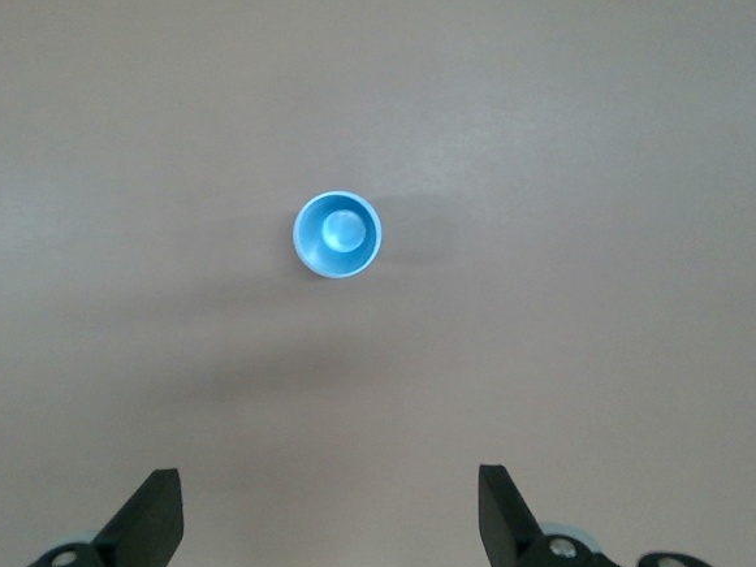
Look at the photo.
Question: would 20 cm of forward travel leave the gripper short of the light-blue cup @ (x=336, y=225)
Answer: yes

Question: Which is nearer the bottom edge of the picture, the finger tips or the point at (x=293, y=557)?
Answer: the point at (x=293, y=557)

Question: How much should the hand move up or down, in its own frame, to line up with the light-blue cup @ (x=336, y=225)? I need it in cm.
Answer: 8.7 cm up

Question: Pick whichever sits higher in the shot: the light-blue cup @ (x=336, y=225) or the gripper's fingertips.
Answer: the light-blue cup @ (x=336, y=225)

